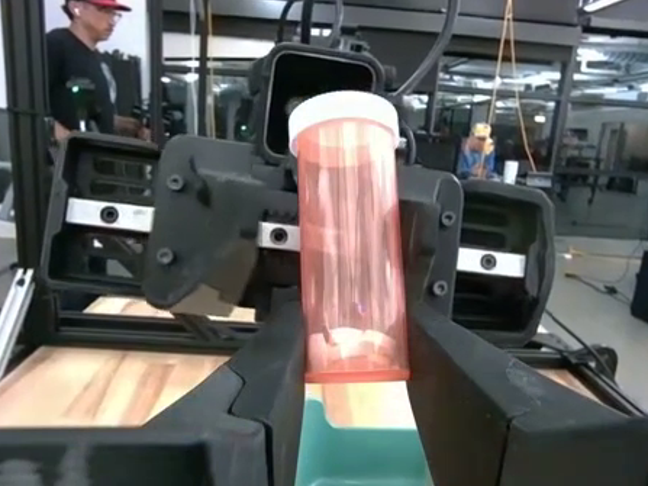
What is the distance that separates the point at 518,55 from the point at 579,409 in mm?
4761

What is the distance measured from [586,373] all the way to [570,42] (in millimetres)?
4398

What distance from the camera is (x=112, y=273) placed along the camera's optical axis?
177mm

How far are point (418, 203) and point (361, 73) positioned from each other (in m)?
0.07

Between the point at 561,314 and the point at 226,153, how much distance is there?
3359 millimetres

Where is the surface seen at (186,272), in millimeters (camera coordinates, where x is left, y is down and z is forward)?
(45, 9, 153)

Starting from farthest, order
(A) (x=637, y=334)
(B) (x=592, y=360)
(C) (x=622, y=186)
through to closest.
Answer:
(C) (x=622, y=186)
(A) (x=637, y=334)
(B) (x=592, y=360)

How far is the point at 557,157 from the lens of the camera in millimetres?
4390

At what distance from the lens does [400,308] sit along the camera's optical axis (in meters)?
0.10

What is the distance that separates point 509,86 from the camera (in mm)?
4242

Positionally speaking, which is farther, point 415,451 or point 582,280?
point 582,280

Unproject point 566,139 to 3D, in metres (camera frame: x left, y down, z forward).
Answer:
(-2.250, -0.958, 4.396)

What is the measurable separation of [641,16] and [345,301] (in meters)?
5.28

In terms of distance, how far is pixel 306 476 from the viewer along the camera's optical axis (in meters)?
0.40

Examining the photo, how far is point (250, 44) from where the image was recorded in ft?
13.17

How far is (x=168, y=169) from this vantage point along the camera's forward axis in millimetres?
159

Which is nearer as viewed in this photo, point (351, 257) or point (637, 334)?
point (351, 257)

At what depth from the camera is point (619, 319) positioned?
9.912ft

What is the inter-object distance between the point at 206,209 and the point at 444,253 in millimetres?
82

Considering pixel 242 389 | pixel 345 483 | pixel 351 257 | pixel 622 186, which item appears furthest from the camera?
pixel 622 186

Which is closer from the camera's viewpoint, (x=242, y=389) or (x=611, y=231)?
(x=242, y=389)

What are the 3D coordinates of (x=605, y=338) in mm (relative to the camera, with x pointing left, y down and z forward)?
(-1629, 554, 2730)

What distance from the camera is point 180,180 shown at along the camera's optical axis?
0.16 meters
